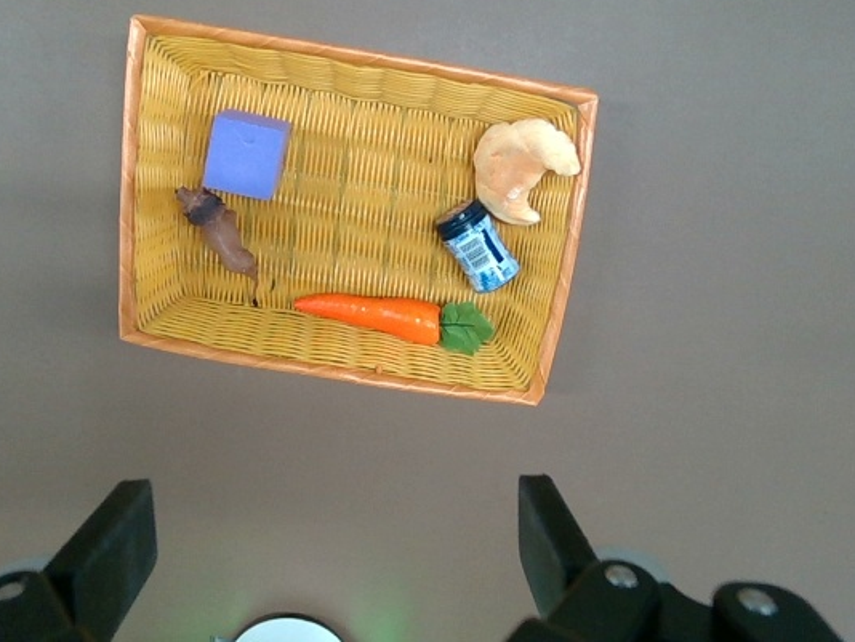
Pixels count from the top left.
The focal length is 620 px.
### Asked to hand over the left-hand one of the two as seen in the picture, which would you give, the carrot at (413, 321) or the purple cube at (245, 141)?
The purple cube

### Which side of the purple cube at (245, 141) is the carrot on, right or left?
Right

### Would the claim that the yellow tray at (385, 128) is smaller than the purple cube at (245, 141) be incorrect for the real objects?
Yes

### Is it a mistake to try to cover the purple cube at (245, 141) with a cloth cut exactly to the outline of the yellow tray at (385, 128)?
No

